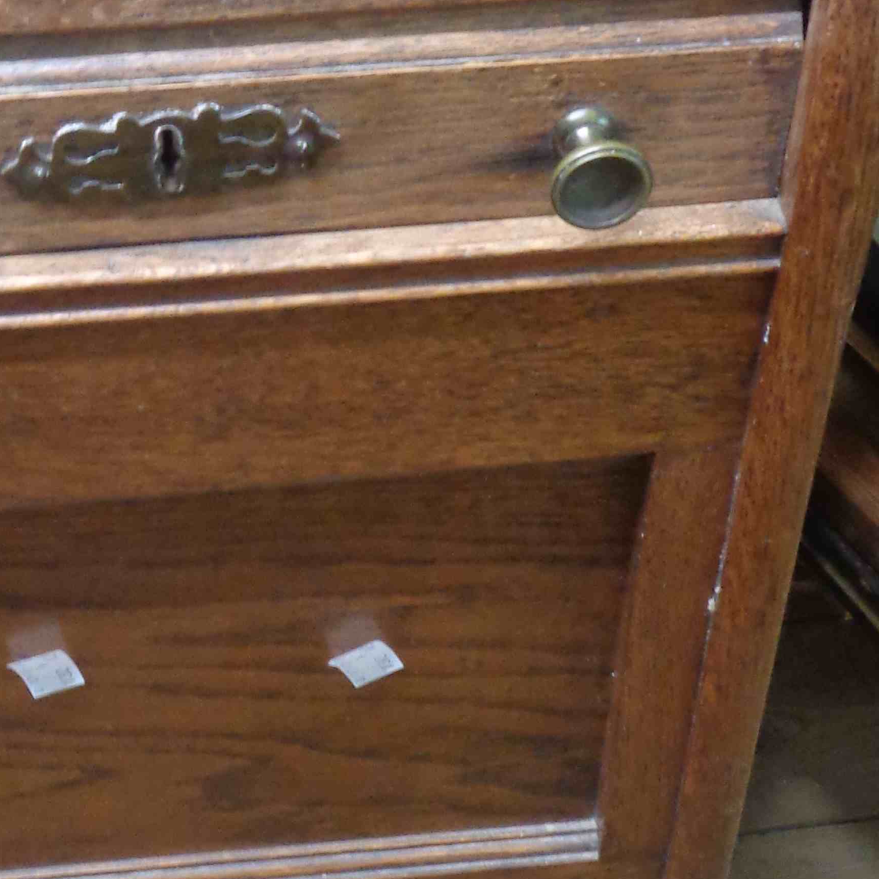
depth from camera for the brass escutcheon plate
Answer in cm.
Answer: 82.3 centimeters
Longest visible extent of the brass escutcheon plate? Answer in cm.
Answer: 9.7 centimeters
